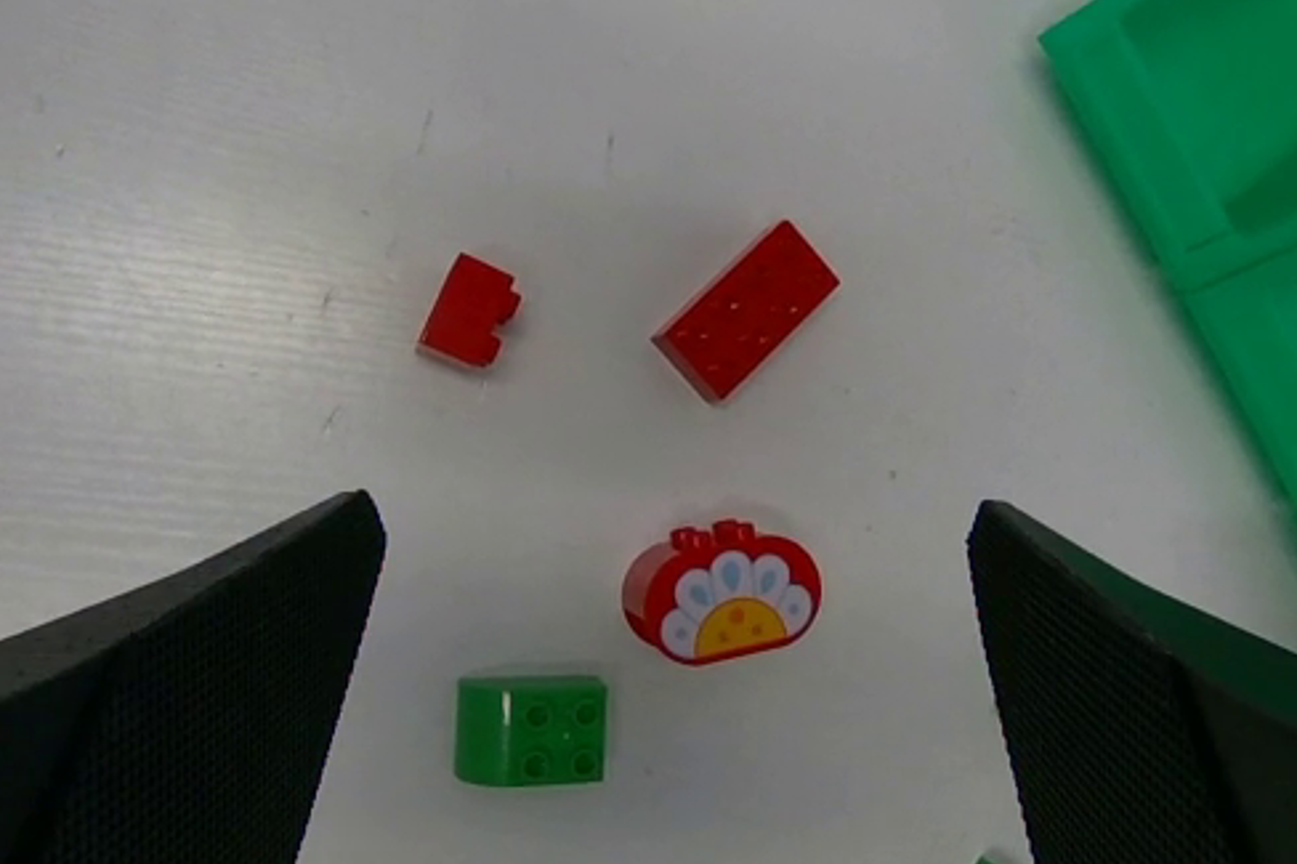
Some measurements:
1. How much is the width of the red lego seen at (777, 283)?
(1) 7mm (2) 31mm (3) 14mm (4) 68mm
(2) 31mm
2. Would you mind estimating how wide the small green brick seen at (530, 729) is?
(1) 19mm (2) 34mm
(2) 34mm
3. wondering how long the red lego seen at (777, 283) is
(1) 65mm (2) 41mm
(1) 65mm
